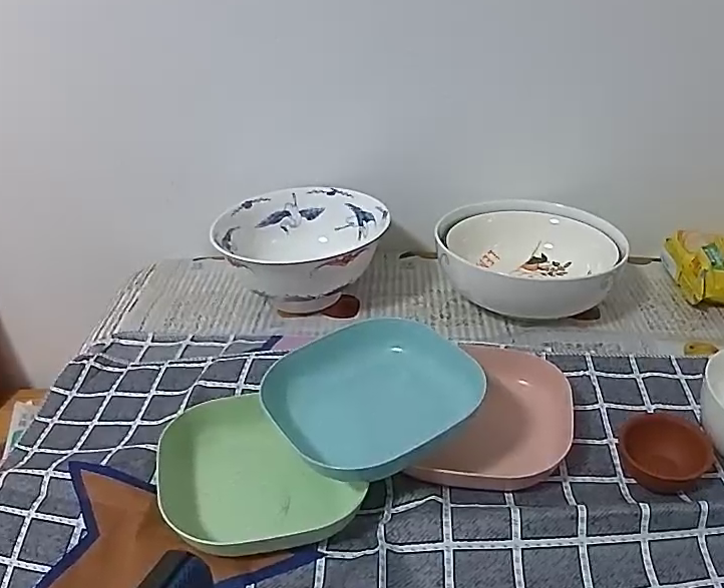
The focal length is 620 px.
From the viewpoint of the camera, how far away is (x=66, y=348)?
32.01 inches

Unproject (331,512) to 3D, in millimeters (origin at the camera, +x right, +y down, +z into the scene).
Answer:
(-22, 139, 381)

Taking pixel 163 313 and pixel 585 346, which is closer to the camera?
pixel 585 346

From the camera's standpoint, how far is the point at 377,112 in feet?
2.156

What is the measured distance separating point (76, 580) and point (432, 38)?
58.5 centimetres

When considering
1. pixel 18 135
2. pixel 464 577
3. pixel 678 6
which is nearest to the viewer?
pixel 464 577

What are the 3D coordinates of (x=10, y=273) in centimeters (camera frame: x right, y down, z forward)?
(-49.1, -4.4, 76.1)

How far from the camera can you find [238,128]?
26.46 inches

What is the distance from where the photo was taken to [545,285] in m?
0.522

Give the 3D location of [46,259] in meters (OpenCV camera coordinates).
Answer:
(-0.424, -0.058, 0.752)

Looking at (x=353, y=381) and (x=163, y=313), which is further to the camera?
(x=163, y=313)

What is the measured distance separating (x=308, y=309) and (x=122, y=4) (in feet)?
1.347

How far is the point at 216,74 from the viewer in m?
0.644

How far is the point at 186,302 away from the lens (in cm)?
64.2

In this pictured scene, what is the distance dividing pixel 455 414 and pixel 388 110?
0.382 metres

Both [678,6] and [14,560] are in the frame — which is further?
[678,6]

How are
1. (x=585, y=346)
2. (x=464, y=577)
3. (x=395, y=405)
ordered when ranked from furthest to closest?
(x=585, y=346) > (x=395, y=405) > (x=464, y=577)

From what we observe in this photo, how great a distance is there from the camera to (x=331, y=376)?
1.525ft

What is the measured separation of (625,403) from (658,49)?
408mm

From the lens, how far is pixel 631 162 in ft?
2.166

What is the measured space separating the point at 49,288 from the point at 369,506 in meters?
0.596

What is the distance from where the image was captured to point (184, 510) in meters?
0.383

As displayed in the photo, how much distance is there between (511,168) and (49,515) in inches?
22.45
